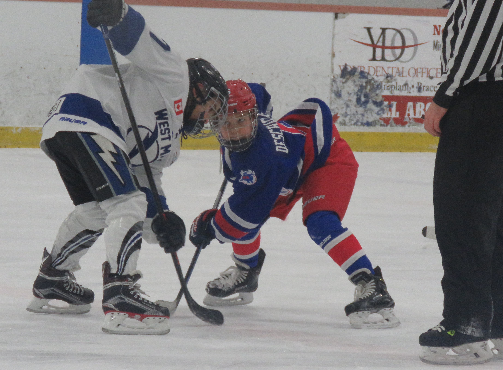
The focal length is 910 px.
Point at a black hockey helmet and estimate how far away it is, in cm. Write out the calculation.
Pixel: (206, 98)
Edge pixels: (205, 61), (205, 136)
Size in the image = 136 - 61 = 75 px
Real size ≈ 30.2 cm
Distance from the camera = focal length * real size / size in the image = 910 * 30.2 / 75 = 366.4 cm
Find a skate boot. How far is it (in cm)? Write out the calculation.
Pixel: (130, 306)
Edge pixels: (102, 268), (158, 335)
Size in the image = sqrt((158 - 102)^2 + (335 - 268)^2) = 87 px
Real size ≈ 32.5 cm
Distance from the camera = focal length * real size / size in the image = 910 * 32.5 / 87 = 339.9 cm
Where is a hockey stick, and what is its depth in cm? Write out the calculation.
Pixel: (192, 304)
Edge pixels: (101, 24), (208, 322)
Size in the image = sqrt((208 - 101)^2 + (322 - 24)^2) = 317 px
Real size ≈ 125.4 cm
Distance from the camera = focal length * real size / size in the image = 910 * 125.4 / 317 = 360.0 cm
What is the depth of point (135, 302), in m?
3.40
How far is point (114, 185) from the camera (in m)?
3.38
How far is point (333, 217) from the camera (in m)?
3.83
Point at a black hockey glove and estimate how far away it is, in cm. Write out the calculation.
Pixel: (169, 231)
Edge pixels: (164, 211), (175, 251)
Size in the image = sqrt((175 - 164)^2 + (251 - 211)^2) = 41 px
Real size ≈ 16.5 cm
Distance from the camera = focal length * real size / size in the image = 910 * 16.5 / 41 = 366.2 cm
